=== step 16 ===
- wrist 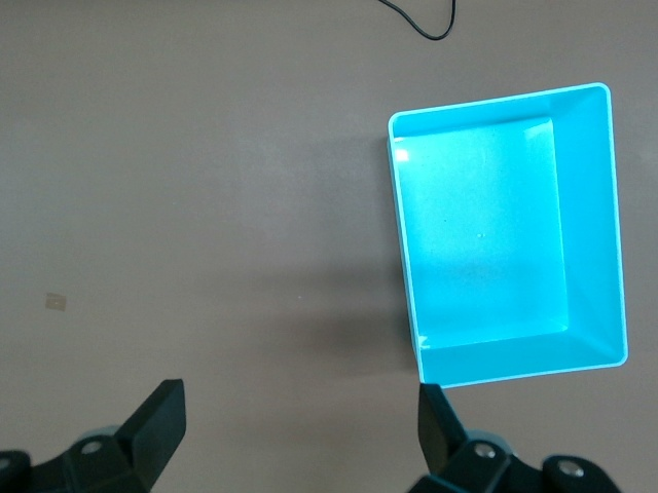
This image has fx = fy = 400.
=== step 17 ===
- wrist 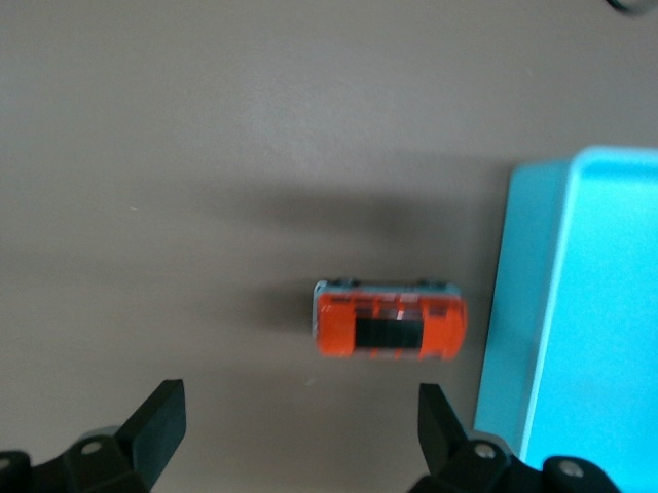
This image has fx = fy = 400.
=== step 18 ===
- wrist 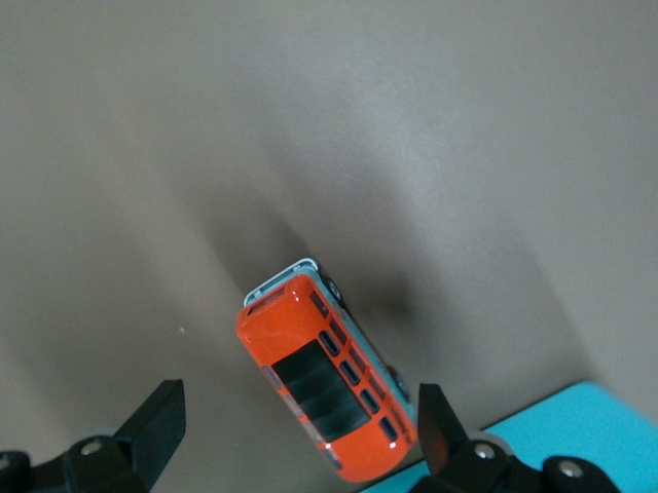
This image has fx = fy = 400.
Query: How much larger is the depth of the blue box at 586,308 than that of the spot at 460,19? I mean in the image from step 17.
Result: Along the optical axis, the blue box at 586,308 is offset behind the spot at 460,19 by 1.9 inches.
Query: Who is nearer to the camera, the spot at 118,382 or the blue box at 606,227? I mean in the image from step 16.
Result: Of the blue box at 606,227 and the spot at 118,382, the one nearer the lens is the blue box at 606,227.
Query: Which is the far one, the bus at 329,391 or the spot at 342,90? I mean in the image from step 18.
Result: Looking at the bus at 329,391 and the spot at 342,90, the one further back is the spot at 342,90.
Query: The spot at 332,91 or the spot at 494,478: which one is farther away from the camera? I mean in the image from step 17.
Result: Comparing how far the spot at 332,91 and the spot at 494,478 are from the camera, the farther is the spot at 332,91.
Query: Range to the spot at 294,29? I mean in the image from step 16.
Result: The spot at 294,29 is at a depth of 20.6 inches.
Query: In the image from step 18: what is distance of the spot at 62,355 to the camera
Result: The camera is separated from the spot at 62,355 by 10.3 inches.
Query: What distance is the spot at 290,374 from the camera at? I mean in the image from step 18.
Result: From where the picture was taken, the spot at 290,374 is about 7.6 inches away.
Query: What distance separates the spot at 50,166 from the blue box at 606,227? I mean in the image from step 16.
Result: The distance of the spot at 50,166 from the blue box at 606,227 is about 28.4 inches.
